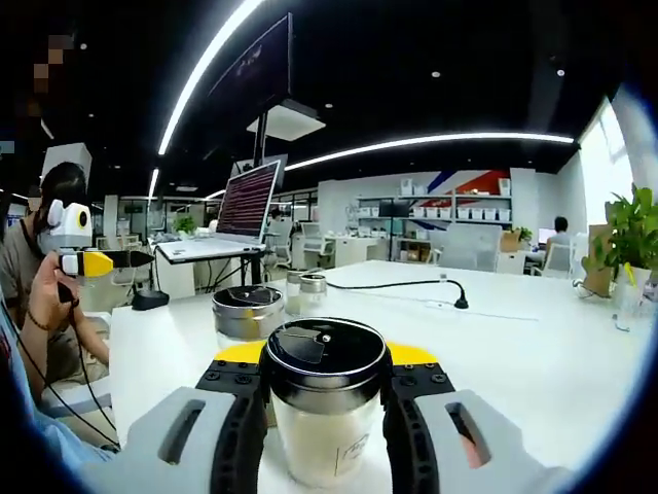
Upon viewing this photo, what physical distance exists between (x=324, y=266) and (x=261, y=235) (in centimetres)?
353.7

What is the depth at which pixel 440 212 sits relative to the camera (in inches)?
180.23

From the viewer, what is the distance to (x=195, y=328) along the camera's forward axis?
1.013ft

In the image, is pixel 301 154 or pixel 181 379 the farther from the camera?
pixel 301 154

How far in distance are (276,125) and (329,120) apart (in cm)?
89.5

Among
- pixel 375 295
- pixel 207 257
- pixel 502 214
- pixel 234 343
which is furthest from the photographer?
pixel 502 214

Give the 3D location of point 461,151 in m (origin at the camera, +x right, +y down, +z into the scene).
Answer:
(2.976, -2.103, 3.823)

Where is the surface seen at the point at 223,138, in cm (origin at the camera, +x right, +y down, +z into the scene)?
(-36.4, -37.9, 63.1)

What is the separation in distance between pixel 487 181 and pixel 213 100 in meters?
5.263

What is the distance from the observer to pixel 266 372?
8.1cm

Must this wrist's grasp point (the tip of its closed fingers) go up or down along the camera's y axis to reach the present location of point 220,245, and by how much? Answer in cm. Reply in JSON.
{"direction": "up", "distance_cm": 5.8}

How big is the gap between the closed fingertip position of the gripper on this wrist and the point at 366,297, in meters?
0.429

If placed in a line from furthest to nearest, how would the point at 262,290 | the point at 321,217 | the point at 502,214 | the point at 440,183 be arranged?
the point at 321,217, the point at 440,183, the point at 502,214, the point at 262,290

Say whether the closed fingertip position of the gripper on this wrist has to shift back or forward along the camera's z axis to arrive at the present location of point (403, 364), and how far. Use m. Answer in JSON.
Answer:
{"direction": "back", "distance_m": 0.054}

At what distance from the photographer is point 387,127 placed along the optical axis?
3.275m

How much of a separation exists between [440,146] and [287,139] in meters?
3.200

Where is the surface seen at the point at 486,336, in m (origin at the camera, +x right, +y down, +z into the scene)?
(0.280, 0.157, 0.280)

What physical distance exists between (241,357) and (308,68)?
2695mm

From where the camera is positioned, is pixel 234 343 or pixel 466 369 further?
pixel 466 369

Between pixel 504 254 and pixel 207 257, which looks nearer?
pixel 207 257

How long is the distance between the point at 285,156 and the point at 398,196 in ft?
12.781

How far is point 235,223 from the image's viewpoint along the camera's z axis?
0.658 meters

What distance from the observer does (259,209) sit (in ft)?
1.891

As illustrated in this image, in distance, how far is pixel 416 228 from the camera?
505.7cm

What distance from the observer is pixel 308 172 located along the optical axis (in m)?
5.462

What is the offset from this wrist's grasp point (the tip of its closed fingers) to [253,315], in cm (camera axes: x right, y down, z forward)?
(-5.9, -1.0, 0.3)

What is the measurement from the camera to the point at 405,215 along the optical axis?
3.837 meters
